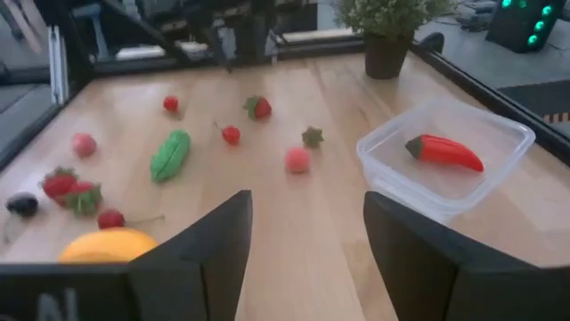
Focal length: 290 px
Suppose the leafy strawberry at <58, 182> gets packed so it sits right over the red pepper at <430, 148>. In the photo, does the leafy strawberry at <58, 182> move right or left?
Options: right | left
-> right
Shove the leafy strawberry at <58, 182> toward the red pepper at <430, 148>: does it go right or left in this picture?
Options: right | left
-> right
